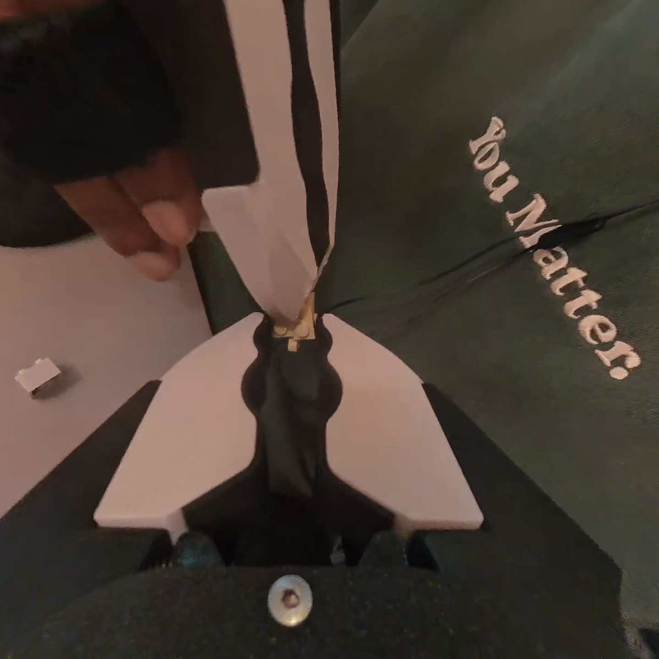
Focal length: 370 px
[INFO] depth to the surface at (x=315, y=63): 10.3 cm
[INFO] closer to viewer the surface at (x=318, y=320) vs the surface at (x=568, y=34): the surface at (x=318, y=320)
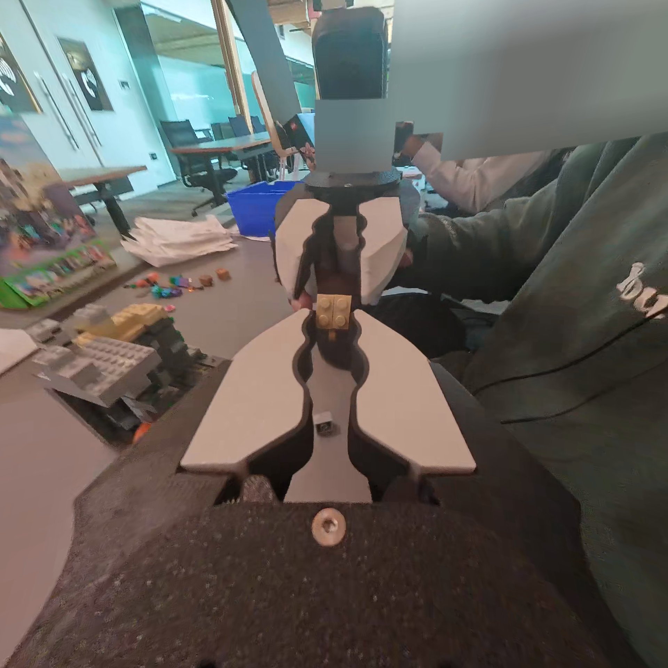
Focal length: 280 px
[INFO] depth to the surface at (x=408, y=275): 32.7 cm
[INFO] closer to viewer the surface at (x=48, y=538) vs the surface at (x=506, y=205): the surface at (x=48, y=538)
